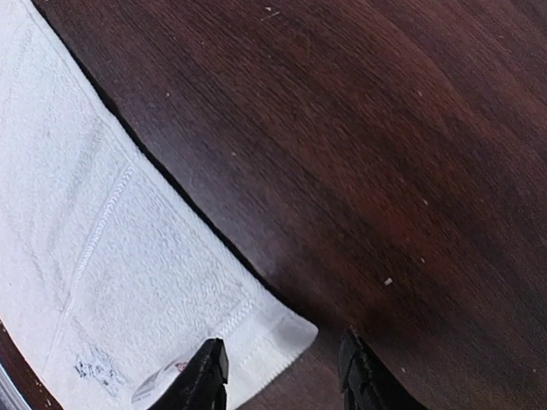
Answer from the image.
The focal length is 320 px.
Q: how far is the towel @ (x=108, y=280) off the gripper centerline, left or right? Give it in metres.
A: left: 0.084 m
